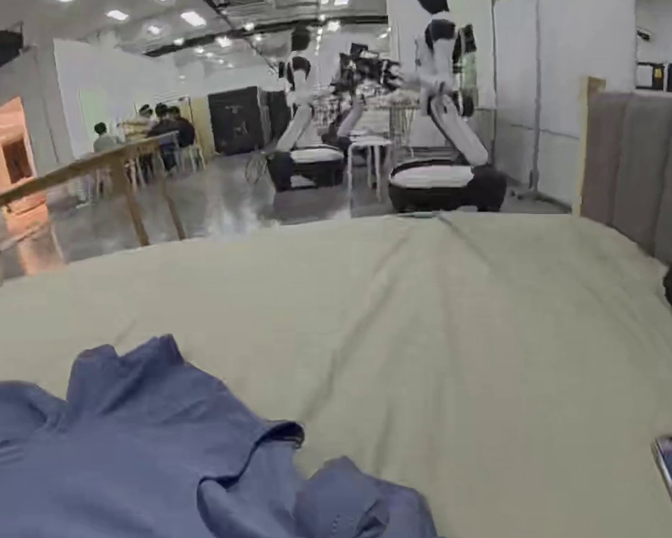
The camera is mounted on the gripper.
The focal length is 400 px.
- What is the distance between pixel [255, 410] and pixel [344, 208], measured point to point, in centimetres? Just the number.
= 273.0
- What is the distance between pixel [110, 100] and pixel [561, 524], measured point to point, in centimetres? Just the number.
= 802.5
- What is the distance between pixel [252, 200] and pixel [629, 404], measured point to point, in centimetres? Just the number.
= 375.9
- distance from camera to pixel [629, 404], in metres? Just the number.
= 0.321
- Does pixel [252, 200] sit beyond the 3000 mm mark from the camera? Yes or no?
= Yes
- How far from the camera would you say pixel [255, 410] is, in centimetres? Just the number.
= 36.9
